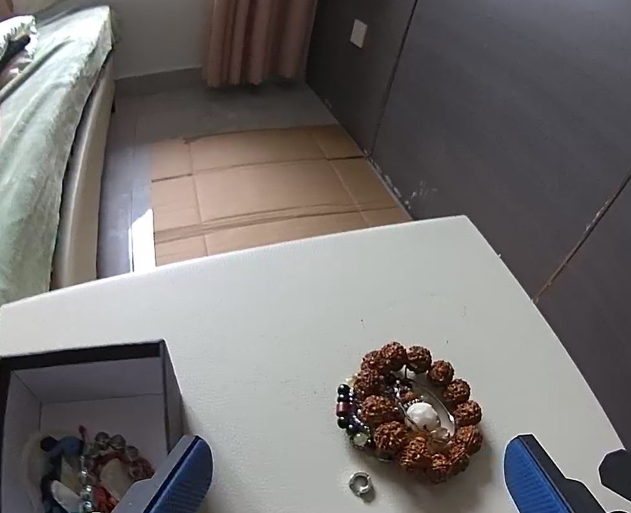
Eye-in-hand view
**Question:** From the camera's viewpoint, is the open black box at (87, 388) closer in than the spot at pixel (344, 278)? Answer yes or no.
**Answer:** yes

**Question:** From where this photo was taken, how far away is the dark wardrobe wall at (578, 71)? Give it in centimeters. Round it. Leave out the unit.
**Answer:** 51

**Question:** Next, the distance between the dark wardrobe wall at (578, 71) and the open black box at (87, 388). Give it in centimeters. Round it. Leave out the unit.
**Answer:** 76

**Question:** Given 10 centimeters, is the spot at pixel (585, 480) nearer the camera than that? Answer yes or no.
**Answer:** no

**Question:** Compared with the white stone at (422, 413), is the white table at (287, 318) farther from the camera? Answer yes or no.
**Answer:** yes

